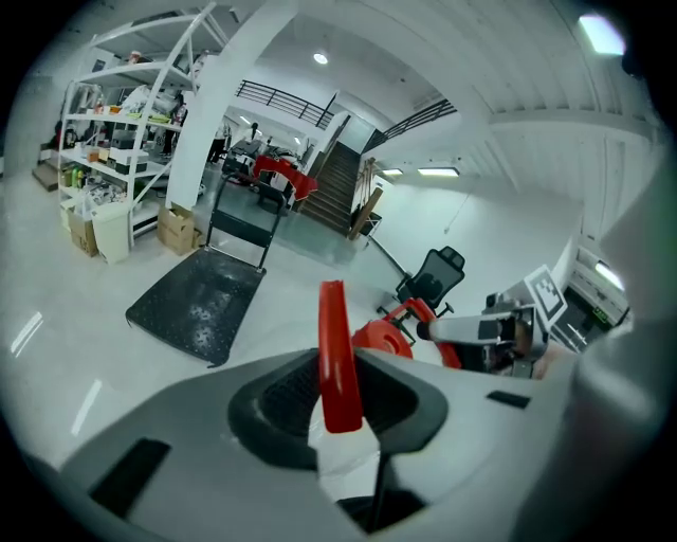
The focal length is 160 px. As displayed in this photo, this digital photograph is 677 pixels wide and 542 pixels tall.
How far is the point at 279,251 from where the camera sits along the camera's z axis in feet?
5.36

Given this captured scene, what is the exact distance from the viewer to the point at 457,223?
2474 mm

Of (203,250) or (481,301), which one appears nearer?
(203,250)

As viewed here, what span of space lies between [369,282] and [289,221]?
1.57m

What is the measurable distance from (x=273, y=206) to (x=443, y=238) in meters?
3.26

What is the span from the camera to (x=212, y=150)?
312.7 cm

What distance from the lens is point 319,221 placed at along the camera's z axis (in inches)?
135.23

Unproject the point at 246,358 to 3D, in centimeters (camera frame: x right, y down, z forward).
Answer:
(-53.8, 52.5, 81.8)

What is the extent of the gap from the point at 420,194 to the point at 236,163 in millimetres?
4427

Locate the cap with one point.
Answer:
(381, 340)

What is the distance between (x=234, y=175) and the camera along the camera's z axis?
0.93 metres

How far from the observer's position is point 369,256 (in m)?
3.22

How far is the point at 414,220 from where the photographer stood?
3.66m

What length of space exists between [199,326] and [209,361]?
0.20 metres

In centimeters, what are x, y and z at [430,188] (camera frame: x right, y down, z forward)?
(234.9, -207.6, 341.3)

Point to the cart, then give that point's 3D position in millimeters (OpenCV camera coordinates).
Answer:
(198, 304), at (-805, 192, 749)

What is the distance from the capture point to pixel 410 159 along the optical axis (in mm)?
3469

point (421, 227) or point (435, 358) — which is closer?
point (435, 358)

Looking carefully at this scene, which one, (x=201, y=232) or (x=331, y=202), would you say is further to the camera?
(x=331, y=202)
